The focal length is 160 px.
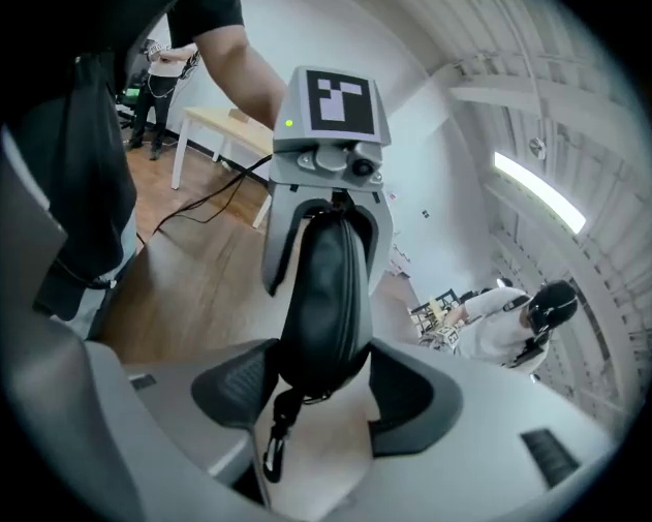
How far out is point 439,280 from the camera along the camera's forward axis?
4.353 metres

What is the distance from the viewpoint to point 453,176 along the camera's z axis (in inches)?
83.89

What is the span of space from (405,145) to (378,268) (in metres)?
2.367

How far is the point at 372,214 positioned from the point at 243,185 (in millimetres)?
2420

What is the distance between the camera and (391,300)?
857mm

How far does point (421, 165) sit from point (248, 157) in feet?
8.803

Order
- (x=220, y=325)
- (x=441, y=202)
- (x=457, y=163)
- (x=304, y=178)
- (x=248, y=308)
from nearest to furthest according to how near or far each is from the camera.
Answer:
1. (x=304, y=178)
2. (x=220, y=325)
3. (x=248, y=308)
4. (x=457, y=163)
5. (x=441, y=202)

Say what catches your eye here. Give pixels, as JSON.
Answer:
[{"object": "case", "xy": [326, 298]}]

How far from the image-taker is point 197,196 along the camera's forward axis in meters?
1.378

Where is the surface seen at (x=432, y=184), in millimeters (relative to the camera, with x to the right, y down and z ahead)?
(1896, -1356, 2294)

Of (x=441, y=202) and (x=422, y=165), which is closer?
(x=422, y=165)

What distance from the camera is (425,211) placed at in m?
2.692

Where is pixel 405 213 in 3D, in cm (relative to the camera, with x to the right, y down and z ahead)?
(152.3, -90.7, 272.6)

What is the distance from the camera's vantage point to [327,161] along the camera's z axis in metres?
0.110

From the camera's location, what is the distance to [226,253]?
0.371m

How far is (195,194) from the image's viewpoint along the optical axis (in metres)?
1.370

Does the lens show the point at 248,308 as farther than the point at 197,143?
No

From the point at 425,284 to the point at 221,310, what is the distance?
211.66 inches
